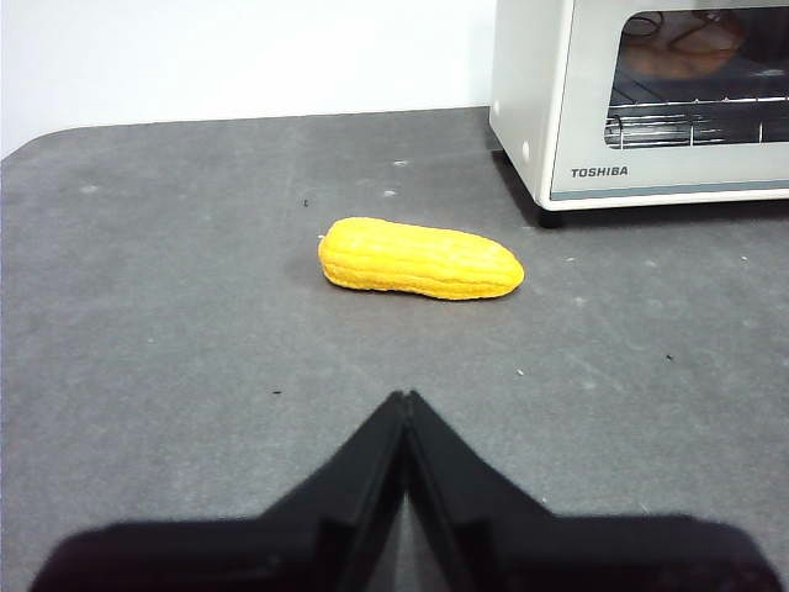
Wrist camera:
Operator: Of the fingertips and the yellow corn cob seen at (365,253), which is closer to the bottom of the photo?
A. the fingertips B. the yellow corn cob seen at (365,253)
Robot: A. the fingertips
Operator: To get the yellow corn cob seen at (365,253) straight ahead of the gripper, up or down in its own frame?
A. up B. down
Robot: B. down
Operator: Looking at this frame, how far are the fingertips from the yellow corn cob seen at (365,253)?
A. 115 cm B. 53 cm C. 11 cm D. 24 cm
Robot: D. 24 cm
